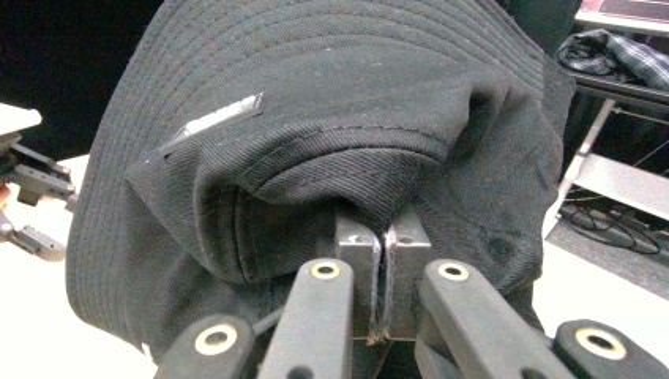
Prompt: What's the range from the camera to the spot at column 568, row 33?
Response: approximately 1269 millimeters

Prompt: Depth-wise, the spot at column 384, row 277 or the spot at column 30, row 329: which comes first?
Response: the spot at column 384, row 277

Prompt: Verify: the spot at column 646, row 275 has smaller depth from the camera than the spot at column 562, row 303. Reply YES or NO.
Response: NO

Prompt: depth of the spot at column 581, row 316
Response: approximately 364 millimeters

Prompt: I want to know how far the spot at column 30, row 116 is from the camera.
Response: approximately 315 millimeters

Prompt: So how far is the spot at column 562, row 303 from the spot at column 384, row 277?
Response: approximately 396 millimeters

